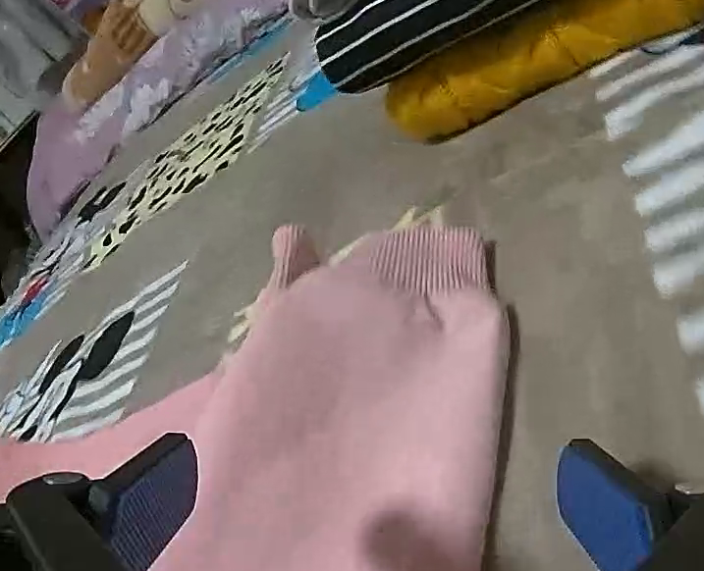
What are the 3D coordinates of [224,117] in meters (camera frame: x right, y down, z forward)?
(-0.154, -0.202, 0.854)

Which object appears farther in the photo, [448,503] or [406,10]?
[406,10]

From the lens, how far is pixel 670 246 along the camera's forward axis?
20.3 centimetres

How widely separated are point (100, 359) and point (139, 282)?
0.099 meters

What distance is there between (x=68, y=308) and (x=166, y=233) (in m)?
0.168

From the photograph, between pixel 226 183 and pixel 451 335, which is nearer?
pixel 451 335

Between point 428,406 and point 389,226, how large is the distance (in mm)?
144

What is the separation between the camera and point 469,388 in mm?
208

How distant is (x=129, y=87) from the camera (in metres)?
1.322

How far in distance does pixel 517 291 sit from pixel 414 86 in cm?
14.4

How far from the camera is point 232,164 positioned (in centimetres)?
63.8

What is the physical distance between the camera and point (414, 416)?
210 millimetres

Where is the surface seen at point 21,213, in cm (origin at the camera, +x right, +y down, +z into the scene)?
(-100.0, -21.4, 204.1)

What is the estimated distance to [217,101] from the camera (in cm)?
96.9

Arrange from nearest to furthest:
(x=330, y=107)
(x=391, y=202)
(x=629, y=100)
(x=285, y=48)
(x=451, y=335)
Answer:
1. (x=451, y=335)
2. (x=629, y=100)
3. (x=391, y=202)
4. (x=330, y=107)
5. (x=285, y=48)

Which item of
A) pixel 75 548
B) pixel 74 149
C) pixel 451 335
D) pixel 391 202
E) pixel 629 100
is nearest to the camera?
pixel 75 548

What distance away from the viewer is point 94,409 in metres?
0.432

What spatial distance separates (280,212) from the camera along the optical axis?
0.449 metres

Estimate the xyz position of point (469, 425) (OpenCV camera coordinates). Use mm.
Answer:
(33, 39, 200)

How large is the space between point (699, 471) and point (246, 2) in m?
1.178

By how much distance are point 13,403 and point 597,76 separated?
1.812 ft

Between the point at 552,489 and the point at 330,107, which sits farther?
the point at 330,107

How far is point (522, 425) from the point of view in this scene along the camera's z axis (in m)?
0.198
